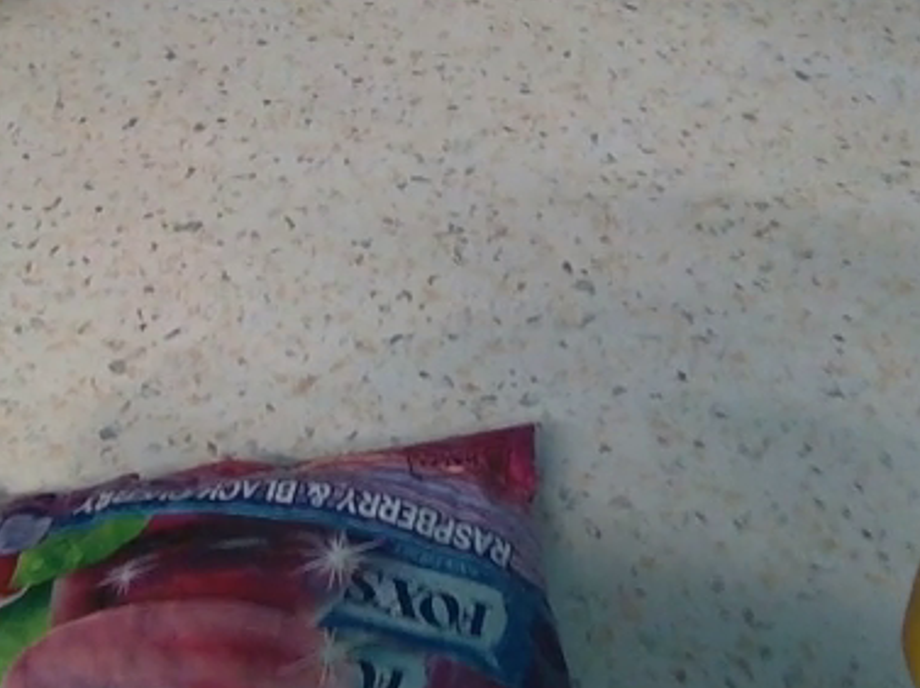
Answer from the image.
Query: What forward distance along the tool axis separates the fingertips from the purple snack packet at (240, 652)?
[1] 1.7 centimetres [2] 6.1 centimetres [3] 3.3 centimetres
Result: [3] 3.3 centimetres
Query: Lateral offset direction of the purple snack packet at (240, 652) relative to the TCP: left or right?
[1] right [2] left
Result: [2] left
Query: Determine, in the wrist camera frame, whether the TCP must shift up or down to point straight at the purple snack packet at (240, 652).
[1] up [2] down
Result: [2] down
